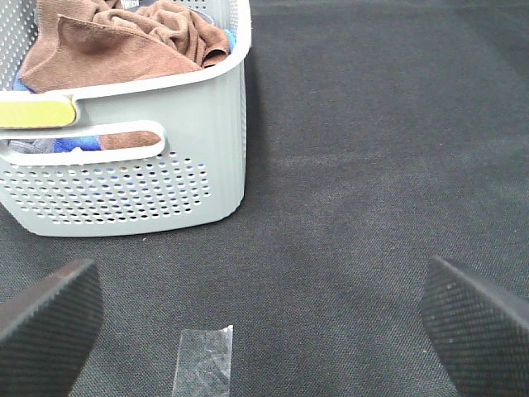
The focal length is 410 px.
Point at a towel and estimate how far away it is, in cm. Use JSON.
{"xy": [125, 42], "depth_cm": 45.8}
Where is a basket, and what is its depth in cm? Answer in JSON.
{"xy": [166, 177], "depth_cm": 34.4}
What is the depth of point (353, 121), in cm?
52.5
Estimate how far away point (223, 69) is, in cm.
27.7
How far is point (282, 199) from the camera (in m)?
0.445
